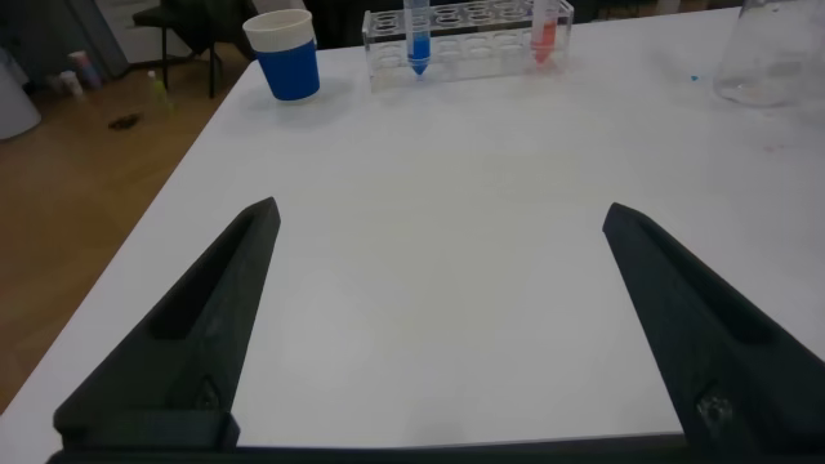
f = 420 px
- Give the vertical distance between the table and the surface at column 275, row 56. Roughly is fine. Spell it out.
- Sixty-three millimetres.
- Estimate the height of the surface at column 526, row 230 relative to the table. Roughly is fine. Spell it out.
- Zero millimetres.
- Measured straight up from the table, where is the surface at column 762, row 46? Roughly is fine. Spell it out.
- Fifty-eight millimetres.
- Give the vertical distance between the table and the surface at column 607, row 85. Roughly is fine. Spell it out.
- Zero millimetres.
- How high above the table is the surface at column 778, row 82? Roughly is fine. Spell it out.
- Twenty-eight millimetres.
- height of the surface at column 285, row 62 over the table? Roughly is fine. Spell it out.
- Fifty-five millimetres.
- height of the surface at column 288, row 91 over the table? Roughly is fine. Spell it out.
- Eighteen millimetres.
